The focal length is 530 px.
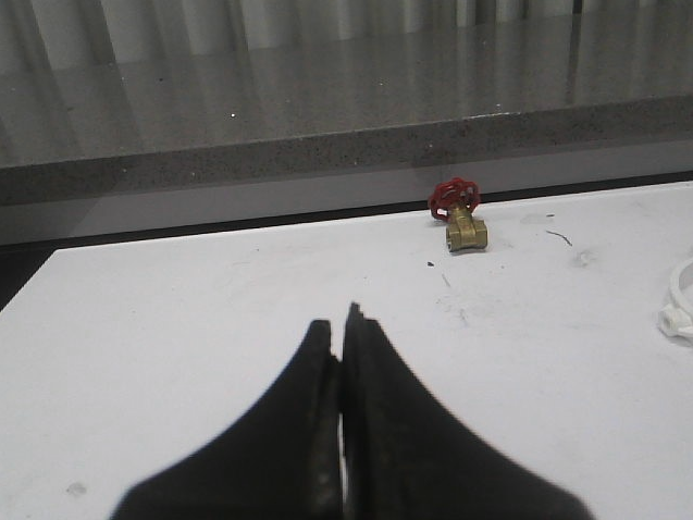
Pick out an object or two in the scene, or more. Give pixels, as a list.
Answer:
- ring (679, 314)

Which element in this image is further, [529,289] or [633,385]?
[529,289]

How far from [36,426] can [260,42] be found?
89.7 centimetres

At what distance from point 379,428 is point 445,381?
286mm

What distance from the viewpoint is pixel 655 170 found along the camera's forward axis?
1.872 feet

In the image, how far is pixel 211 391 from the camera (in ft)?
1.198

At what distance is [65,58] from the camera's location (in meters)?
1.080

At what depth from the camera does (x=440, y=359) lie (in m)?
0.370

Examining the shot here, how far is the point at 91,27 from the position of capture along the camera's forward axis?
3.488 ft

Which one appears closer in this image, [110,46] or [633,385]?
[633,385]

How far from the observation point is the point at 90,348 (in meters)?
0.421

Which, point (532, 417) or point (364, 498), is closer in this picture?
point (364, 498)

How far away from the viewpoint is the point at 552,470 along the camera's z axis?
0.287 m

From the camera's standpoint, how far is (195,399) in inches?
14.16

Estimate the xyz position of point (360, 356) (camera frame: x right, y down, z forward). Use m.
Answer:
(0.003, 0.018, 0.103)

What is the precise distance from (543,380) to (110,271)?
0.406 metres

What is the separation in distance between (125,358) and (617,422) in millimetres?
334

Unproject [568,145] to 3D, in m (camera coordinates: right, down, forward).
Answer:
(0.226, -0.117, 0.542)
